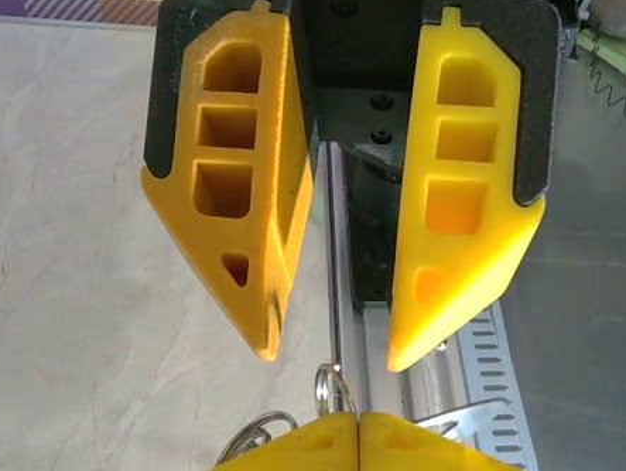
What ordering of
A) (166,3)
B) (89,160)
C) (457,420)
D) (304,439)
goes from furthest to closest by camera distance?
(89,160)
(457,420)
(166,3)
(304,439)

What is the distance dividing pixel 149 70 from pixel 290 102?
0.51m

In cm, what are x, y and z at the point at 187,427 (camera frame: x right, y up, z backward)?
(-8.2, -12.7, -37.1)

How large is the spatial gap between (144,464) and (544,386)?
284mm

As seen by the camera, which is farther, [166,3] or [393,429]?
[166,3]

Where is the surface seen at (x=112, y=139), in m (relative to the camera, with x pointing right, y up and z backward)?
(-0.181, 0.087, -0.518)

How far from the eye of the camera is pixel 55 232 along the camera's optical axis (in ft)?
1.49

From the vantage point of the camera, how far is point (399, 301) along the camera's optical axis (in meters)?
0.10

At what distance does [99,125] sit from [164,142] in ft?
1.52

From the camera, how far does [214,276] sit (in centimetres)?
10.0

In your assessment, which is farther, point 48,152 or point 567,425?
point 48,152

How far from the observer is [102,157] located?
504 mm

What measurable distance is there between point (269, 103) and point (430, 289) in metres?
0.04

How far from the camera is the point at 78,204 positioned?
0.47 m

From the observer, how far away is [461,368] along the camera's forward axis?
406mm

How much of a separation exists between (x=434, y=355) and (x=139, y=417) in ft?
0.69

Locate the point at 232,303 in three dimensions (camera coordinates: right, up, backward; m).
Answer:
(-0.014, -0.012, -0.099)

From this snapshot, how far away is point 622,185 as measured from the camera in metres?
0.53

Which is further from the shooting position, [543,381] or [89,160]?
[89,160]

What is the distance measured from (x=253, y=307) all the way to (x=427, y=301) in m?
0.03

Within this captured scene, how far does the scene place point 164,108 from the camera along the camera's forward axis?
0.347 feet

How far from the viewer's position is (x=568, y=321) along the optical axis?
43.3 cm

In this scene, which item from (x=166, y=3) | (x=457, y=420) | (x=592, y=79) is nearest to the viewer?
(x=166, y=3)
